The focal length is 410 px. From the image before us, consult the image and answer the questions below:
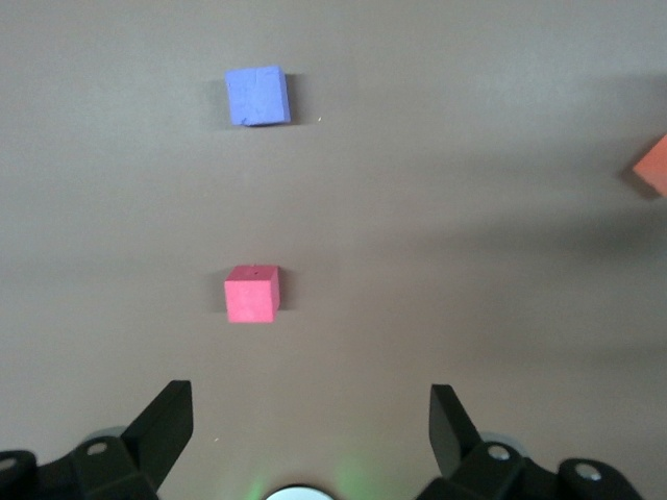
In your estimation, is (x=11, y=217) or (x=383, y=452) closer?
(x=11, y=217)

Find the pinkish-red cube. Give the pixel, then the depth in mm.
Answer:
(250,294), 524 mm

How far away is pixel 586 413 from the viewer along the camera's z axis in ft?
2.10

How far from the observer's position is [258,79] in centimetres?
44.8

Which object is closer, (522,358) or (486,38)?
(486,38)

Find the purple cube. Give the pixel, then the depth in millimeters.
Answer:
(256,96), 453 millimeters

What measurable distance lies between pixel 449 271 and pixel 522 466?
19.17 inches

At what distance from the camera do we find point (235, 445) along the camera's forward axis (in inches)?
26.20

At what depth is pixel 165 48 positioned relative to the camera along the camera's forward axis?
1.617 ft

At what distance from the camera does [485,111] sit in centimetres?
51.0

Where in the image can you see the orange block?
[653,165]

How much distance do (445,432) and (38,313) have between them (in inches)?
26.57

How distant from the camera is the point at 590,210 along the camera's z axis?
545 mm

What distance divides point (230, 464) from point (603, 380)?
0.62 meters

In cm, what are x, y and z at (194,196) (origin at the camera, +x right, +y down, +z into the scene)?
(-19.3, -7.9, 54.6)

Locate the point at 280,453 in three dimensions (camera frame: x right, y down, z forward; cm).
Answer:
(-9.3, 33.2, 66.9)

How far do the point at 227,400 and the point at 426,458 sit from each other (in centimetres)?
34.2

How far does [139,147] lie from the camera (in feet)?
1.73

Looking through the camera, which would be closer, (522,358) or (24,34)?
(24,34)

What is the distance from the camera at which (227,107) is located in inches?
20.16
